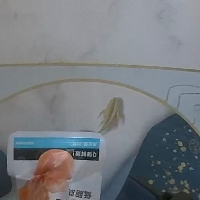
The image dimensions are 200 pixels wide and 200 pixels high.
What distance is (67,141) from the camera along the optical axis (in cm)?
17.6

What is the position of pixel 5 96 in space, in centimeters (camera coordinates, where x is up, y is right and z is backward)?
(0.4, -8.9, -22.2)

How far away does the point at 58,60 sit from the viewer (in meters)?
0.250

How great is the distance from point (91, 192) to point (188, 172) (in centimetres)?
8.1

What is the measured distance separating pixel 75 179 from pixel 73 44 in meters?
0.152

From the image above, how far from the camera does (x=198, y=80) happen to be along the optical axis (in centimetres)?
24.0

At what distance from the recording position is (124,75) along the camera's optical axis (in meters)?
0.240

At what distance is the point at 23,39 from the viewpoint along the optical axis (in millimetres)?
269

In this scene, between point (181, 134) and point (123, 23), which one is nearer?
point (181, 134)

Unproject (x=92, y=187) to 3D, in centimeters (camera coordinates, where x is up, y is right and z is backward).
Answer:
(-6.2, -0.4, -16.6)

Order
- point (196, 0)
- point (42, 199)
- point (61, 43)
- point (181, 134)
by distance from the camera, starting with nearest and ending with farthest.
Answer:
1. point (42, 199)
2. point (181, 134)
3. point (61, 43)
4. point (196, 0)

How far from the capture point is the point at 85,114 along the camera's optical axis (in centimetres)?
21.2

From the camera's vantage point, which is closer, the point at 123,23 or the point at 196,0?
the point at 123,23

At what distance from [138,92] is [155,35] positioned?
9.0 cm

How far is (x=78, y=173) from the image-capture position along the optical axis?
17.1cm

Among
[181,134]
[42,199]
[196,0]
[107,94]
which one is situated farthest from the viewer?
[196,0]

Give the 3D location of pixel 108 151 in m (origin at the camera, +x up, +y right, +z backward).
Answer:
(-0.040, 0.007, -0.193)

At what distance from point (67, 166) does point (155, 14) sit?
0.753 feet

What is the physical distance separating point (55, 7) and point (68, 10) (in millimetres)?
20

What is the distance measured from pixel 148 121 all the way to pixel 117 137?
0.107ft

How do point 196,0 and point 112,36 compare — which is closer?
point 112,36

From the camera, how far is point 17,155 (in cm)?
16.4

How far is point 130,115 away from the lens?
0.700ft
